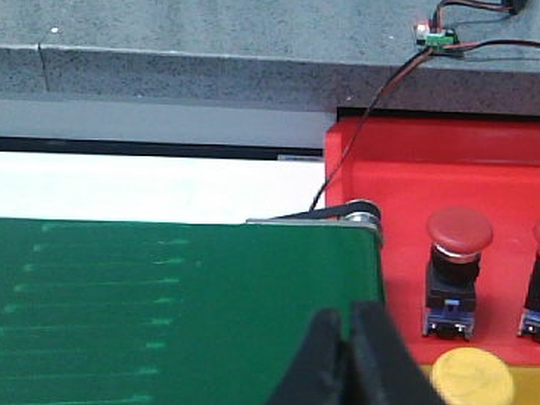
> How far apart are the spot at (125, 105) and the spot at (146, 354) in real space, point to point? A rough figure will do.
11 in
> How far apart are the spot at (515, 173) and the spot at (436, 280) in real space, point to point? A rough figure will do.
8 in
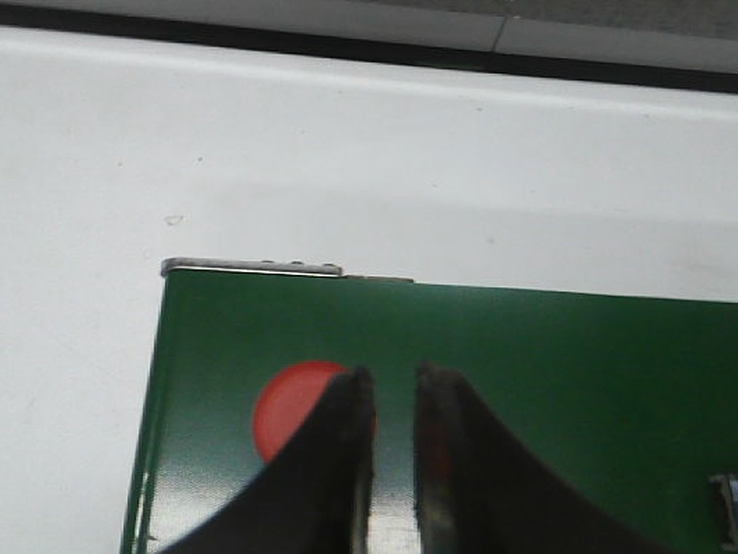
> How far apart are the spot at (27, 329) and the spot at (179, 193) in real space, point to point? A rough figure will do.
4 in
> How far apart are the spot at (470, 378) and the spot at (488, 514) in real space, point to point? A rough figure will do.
9 in
